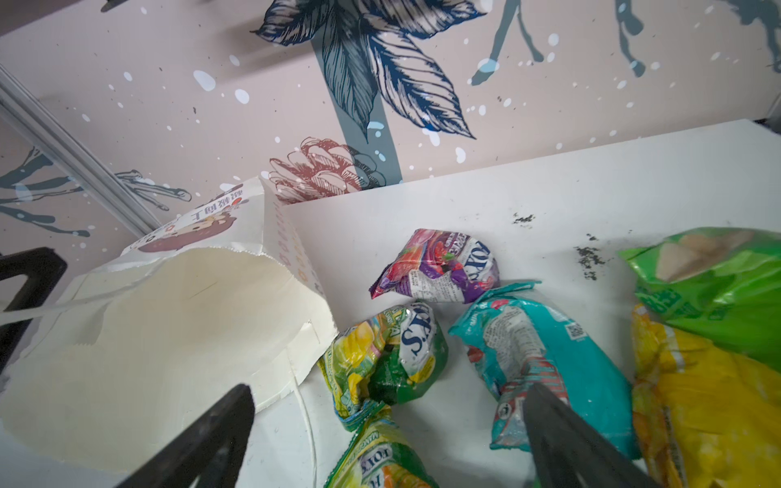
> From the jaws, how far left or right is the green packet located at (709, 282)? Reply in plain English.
For the fingers to line up with the green packet located at (709, 282), the hand should shift 19.6 cm to the right.
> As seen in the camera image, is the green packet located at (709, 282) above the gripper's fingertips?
Yes.
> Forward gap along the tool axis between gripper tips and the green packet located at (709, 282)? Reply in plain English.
To be level with the green packet located at (709, 282), the gripper must still advance 7.9 cm.
